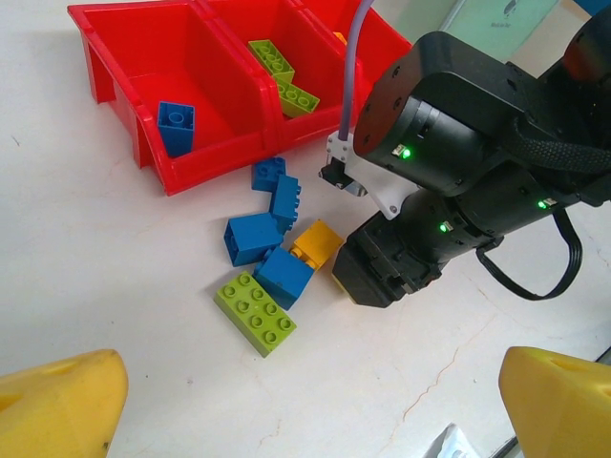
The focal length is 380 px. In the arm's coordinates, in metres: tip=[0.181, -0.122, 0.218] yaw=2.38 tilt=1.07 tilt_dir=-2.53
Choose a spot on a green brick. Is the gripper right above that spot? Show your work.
Green brick: at (263, 323)
Going straight down, the gripper lands at: (214, 437)
Offset right in the image ≈ 0.026 m
Offset up in the image ≈ 0.077 m
Image right, in the arm's axes = (cos(yaw), sin(yaw)) = (cos(2.38), sin(2.38)) = (-0.724, 0.690)
Image up, in the arm's axes = (-sin(yaw), cos(yaw)) = (-0.690, -0.724)
Move = offset right * image right + offset up * image up = 0.026 * (-0.724, 0.690) + 0.077 * (-0.690, -0.724) = (-0.072, -0.038) m
Target = tip + move = (0.181, -0.122) + (-0.072, -0.038) = (0.109, -0.160) m
Distance to move = sqrt((-0.072)^2 + (-0.038)^2) = 0.081 m
Lined up (within 0.02 m)? 0.081 >= 0.02, so no
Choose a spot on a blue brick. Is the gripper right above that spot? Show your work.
Blue brick: at (253, 234)
Going straight down, the gripper lands at: (214, 437)
Offset right in the image ≈ 0.010 m
Offset up in the image ≈ 0.149 m
Image right, in the arm's axes = (cos(yaw), sin(yaw)) = (cos(2.38), sin(2.38)) = (-0.724, 0.690)
Image up, in the arm's axes = (-sin(yaw), cos(yaw)) = (-0.690, -0.724)
Move = offset right * image right + offset up * image up = 0.010 * (-0.724, 0.690) + 0.149 * (-0.690, -0.724) = (-0.110, -0.101) m
Target = tip + move = (0.181, -0.122) + (-0.110, -0.101) = (0.071, -0.223) m
Distance to move = sqrt((-0.110)^2 + (-0.101)^2) = 0.149 m
Lined up (within 0.02 m)? 0.149 >= 0.02, so no
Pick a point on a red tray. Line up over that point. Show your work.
Red tray: at (177, 52)
Going straight down, the gripper lands at: (214, 437)
Offset right in the image ≈ -0.092 m
Offset up in the image ≈ 0.368 m
Image right, in the arm's axes = (cos(yaw), sin(yaw)) = (cos(2.38), sin(2.38)) = (-0.724, 0.690)
Image up, in the arm's axes = (-sin(yaw), cos(yaw)) = (-0.690, -0.724)
Move = offset right * image right + offset up * image up = -0.092 * (-0.724, 0.690) + 0.368 * (-0.690, -0.724) = (-0.187, -0.330) m
Target = tip + move = (0.181, -0.122) + (-0.187, -0.330) = (-0.006, -0.452) m
Distance to move = sqrt((-0.187)^2 + (-0.330)^2) = 0.379 m
Lined up before moving (within 0.02 m)? 0.379 >= 0.02, so no
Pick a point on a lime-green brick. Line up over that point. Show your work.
Lime-green brick: at (298, 102)
Going straight down, the gripper lands at: (214, 437)
Offset right in the image ≈ 0.048 m
Offset up in the image ≈ 0.336 m
Image right, in the arm's axes = (cos(yaw), sin(yaw)) = (cos(2.38), sin(2.38)) = (-0.724, 0.690)
Image up, in the arm's axes = (-sin(yaw), cos(yaw)) = (-0.690, -0.724)
Move = offset right * image right + offset up * image up = 0.048 * (-0.724, 0.690) + 0.336 * (-0.690, -0.724) = (-0.267, -0.210) m
Target = tip + move = (0.181, -0.122) + (-0.267, -0.210) = (-0.086, -0.332) m
Distance to move = sqrt((-0.267)^2 + (-0.210)^2) = 0.340 m
Lined up before moving (within 0.02 m)? 0.340 >= 0.02, so no
